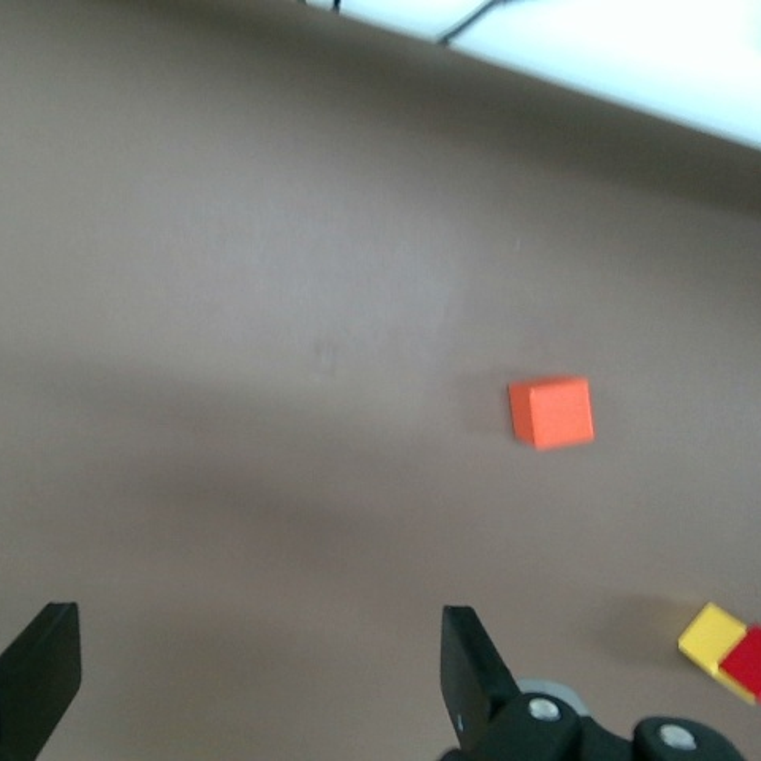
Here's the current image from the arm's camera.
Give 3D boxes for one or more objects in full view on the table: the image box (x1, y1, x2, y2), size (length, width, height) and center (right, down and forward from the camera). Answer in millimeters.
orange cube: [509, 376, 595, 450], [59, 57, 48], [139, 24, 546] mm

